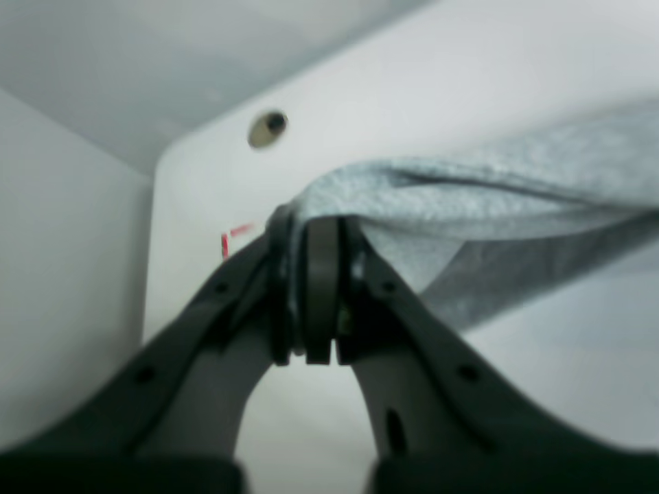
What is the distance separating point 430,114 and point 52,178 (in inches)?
22.30

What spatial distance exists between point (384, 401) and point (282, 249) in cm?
4.4

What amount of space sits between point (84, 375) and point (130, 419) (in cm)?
61.2

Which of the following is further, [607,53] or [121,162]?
[121,162]

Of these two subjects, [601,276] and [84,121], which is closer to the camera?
[601,276]

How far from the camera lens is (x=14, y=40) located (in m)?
0.468

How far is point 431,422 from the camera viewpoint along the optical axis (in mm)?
63

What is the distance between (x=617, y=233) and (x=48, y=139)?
28.95 inches

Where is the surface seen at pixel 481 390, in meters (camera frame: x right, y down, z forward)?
(0.024, 0.023, 0.060)

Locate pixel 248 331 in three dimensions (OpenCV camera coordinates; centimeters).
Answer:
(-1.9, 2.0, 8.6)

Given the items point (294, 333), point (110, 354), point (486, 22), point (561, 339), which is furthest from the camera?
point (110, 354)

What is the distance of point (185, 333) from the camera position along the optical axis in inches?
2.76

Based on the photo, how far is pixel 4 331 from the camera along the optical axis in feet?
1.533

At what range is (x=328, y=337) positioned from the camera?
9.9cm

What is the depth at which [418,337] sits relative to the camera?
72 millimetres

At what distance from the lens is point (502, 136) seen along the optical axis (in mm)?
363

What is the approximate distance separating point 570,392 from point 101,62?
0.661 m

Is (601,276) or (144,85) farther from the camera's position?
(144,85)

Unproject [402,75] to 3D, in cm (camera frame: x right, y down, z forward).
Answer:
(8.6, -20.4, 44.9)

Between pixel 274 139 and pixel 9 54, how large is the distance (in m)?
0.379

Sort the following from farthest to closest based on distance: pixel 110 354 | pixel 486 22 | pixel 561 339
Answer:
pixel 110 354 → pixel 486 22 → pixel 561 339

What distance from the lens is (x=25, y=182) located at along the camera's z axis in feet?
1.730

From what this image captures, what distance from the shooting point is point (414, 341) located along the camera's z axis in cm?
7.1
